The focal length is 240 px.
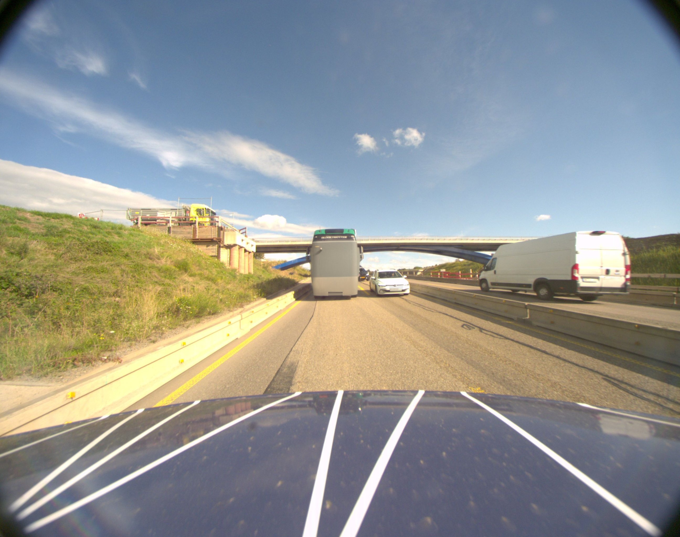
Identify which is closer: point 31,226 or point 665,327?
point 665,327

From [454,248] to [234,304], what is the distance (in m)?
55.2

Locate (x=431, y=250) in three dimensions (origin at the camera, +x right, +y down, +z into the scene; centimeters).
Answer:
(2293, -524, 6056)

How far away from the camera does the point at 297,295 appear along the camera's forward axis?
44.4 feet

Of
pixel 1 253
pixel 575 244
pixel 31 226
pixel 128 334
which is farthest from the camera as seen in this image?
pixel 31 226

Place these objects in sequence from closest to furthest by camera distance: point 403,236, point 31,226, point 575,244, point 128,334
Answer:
point 128,334
point 575,244
point 31,226
point 403,236

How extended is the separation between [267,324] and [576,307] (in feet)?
36.5

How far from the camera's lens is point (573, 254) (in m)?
8.81

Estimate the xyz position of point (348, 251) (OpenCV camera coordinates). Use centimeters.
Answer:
(38, -108, 1344)

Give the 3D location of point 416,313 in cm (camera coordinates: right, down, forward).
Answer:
(271, 153, 859)

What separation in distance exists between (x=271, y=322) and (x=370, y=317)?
3.32 m

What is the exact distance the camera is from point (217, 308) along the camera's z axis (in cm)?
787

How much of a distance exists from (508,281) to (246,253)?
24931 millimetres

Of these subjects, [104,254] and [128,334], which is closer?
[128,334]

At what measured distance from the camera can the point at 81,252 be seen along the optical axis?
11.6 metres

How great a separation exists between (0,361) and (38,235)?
13.0m

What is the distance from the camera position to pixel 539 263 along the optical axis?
33.3 feet

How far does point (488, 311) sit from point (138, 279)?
15.5 meters

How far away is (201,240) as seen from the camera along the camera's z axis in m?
23.8

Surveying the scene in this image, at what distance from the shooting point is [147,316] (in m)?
6.77

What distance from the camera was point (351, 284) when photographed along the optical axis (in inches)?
484

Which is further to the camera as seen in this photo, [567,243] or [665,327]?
[567,243]

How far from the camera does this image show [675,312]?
8.13 metres
